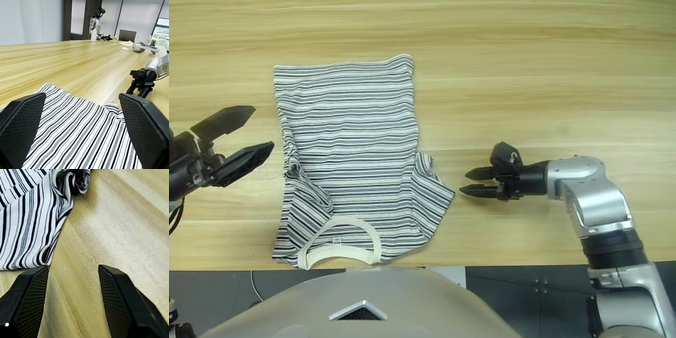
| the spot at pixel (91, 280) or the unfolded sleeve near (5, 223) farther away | the unfolded sleeve near (5, 223) |
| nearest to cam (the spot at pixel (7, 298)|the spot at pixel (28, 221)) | the spot at pixel (7, 298) |
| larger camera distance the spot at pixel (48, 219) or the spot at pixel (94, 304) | the spot at pixel (48, 219) |
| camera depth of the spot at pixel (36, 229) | 4.6 in |
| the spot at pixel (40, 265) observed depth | 4.1 in |
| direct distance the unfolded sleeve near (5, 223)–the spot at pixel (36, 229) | 1.5 in |
